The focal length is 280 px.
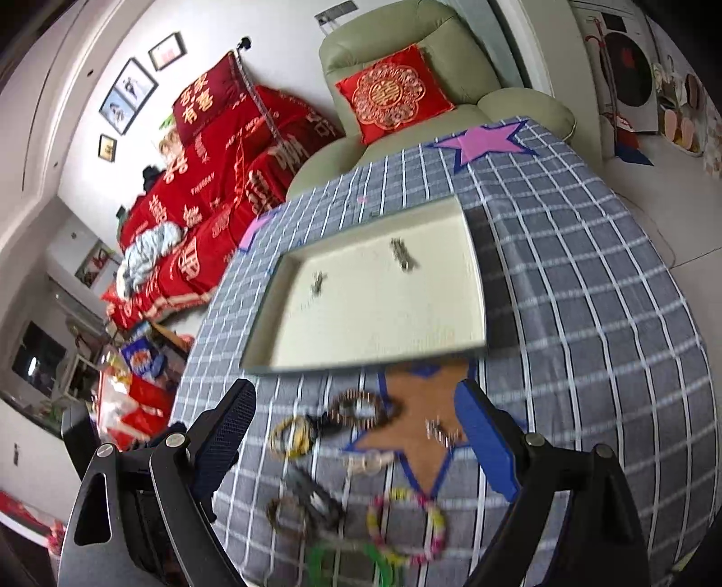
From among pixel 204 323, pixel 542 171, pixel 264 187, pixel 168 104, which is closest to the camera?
pixel 542 171

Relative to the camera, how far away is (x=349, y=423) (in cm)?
24.3

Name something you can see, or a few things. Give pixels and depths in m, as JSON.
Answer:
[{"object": "orange star", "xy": [419, 406], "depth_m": 0.227}]

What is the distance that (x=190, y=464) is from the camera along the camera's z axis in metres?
0.06

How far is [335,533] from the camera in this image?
188 mm

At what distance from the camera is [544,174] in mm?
296

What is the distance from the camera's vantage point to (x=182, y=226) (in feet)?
6.06

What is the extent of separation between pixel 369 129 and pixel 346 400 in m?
1.07

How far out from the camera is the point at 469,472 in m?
0.17

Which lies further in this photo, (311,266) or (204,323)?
(204,323)

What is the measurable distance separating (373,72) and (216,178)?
1.26 meters

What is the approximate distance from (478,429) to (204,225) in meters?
1.81

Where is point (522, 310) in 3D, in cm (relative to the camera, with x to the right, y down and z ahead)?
(15.6, 0.2, 22.3)

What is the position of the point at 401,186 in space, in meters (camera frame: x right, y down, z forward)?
(0.083, -0.210, 0.442)

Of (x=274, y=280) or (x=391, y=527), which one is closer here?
(x=391, y=527)

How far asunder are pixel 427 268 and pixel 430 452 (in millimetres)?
198

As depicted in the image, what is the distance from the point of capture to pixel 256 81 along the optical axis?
129.6 cm

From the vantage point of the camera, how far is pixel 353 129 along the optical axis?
3.665 ft
